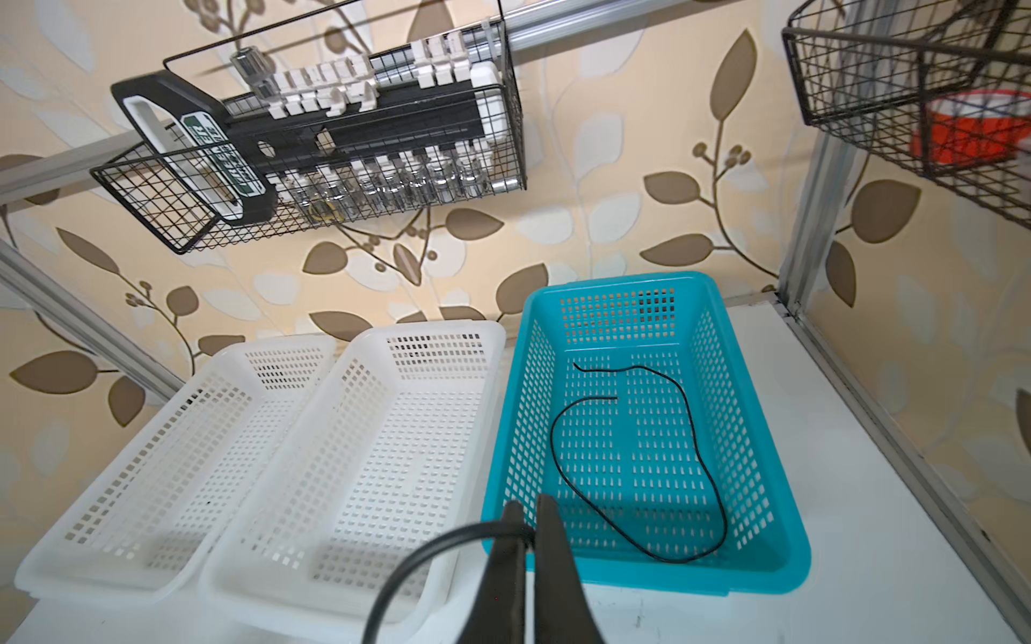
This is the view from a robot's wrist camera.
How wide should I open the fingers to get around the teal basket at (616,286) in centimeters? Just the number. 26
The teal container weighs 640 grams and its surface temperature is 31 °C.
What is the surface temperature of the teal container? The surface temperature of the teal container is 31 °C.
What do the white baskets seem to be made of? They seem to be made of plastic.
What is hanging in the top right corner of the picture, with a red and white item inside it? A black wire basket
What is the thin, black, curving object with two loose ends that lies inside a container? It looks like a piece of black cable or cord.
